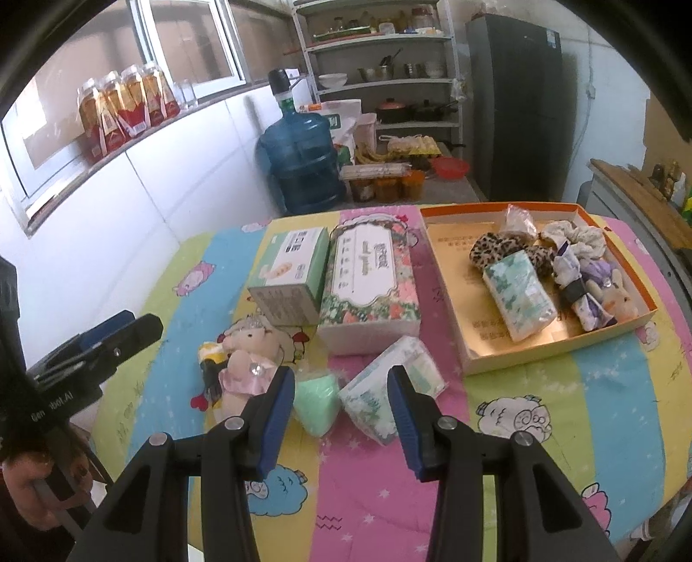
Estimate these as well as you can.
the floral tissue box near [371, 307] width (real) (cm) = 8.1
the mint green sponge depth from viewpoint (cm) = 19.4
